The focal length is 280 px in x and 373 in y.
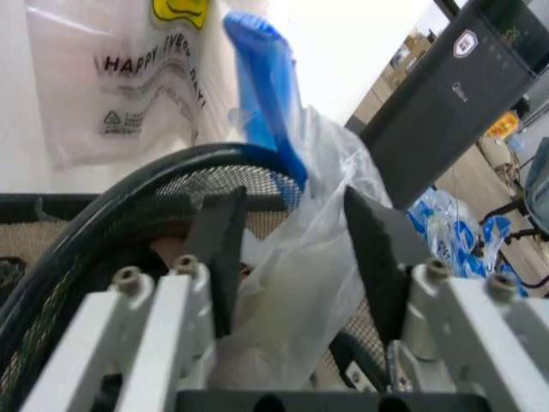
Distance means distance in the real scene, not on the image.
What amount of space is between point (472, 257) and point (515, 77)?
60.1 centimetres

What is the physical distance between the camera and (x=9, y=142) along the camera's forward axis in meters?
0.37

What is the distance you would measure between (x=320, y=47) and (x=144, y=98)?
1.039 ft

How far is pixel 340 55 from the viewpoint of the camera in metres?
0.55

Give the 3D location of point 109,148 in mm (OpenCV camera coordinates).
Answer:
(-224, -59, 373)

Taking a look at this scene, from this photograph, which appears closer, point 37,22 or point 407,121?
point 37,22

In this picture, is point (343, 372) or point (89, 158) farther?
point (89, 158)

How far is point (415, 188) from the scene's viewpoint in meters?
0.76

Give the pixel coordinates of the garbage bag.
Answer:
[299,284]

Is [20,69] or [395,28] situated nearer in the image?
[20,69]

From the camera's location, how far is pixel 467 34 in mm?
608

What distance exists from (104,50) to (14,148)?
201 mm

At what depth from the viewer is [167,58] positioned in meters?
0.36

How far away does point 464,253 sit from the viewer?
1023 millimetres

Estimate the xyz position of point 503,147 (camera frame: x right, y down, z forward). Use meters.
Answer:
(3.077, -0.602, 3.754)

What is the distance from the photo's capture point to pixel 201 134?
1.251ft

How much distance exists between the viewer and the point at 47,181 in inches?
16.85

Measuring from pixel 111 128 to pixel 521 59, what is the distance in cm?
76.5
